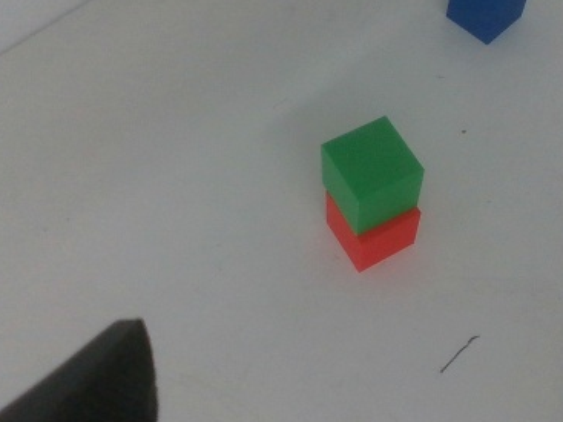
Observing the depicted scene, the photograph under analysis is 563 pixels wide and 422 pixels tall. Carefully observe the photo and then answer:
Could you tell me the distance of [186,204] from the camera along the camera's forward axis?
1.882 feet

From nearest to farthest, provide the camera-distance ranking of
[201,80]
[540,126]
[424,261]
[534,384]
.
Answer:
[534,384], [424,261], [540,126], [201,80]

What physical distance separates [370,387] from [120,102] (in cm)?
34.1

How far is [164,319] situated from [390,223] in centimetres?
18.2

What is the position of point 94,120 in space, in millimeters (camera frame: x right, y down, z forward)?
(-164, -80, 631)

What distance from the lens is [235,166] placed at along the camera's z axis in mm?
589

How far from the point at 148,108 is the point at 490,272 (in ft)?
1.086

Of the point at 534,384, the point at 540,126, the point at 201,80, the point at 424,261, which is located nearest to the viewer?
the point at 534,384

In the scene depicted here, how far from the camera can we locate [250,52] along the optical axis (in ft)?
2.159

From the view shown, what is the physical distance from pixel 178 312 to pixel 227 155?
0.475 ft

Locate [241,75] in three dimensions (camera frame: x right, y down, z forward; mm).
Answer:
(-37, -125, 643)

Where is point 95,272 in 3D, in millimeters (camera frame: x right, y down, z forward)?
(-141, 46, 549)

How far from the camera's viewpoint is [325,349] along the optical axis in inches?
19.48

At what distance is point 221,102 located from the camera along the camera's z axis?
629mm

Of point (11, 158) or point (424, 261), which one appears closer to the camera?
point (424, 261)

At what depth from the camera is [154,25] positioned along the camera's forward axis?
68.6 centimetres

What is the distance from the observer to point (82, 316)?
1.740 ft

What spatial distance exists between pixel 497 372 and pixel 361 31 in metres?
0.347

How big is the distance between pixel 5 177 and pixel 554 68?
483mm

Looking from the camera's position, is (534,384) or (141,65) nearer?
(534,384)

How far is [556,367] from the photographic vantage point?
0.468 meters

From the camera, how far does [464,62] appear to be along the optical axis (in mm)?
619
